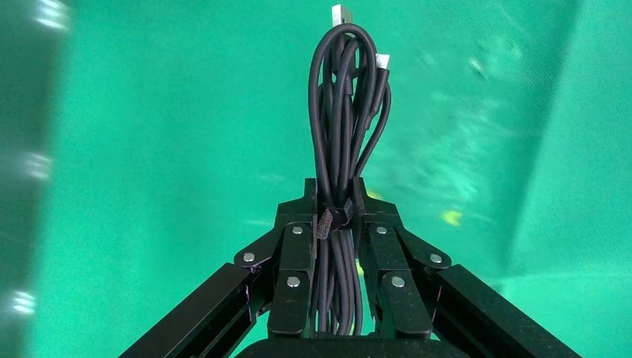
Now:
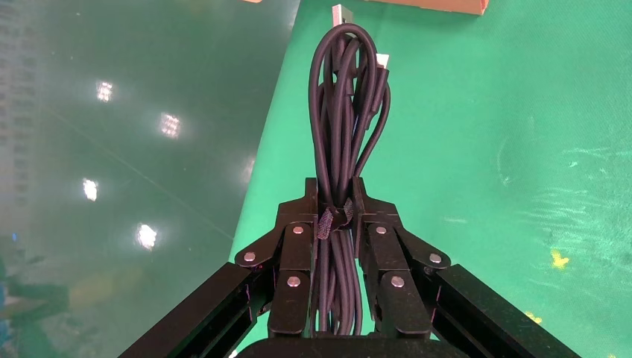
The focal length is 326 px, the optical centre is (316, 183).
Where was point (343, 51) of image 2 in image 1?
moved
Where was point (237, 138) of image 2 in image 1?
[26, 137]
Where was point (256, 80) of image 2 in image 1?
[37, 61]
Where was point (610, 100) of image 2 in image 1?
[386, 32]
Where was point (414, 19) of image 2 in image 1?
out of view
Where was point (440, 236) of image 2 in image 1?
[265, 205]
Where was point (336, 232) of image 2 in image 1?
moved
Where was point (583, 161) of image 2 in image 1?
hidden
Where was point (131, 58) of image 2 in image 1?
out of view
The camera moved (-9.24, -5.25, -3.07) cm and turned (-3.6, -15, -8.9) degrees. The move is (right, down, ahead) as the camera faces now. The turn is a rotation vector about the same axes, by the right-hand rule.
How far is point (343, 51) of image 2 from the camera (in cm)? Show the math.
In image 1: it moved, so can't triangulate
Depth by eye ~ 15.0 cm
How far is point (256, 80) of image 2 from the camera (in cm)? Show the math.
In image 1: (37, 61)
Lens distortion: small
Corrected for the turn = (37, 61) rotated by (3.6, 15, 8.9) degrees = (174, 27)
Shift in x = 174 - 256 = -82 px
Pixels from centre = 174 - 316 = -142 px
Depth = (focal length * move right - pixels from centre * move ahead) / shift = (326 * (-9.24) - (-142) * (-3.07)) / (-82) = (-3012.24 - 435.94) / (-82) = -3448.18 / (-82) = 42.1 cm
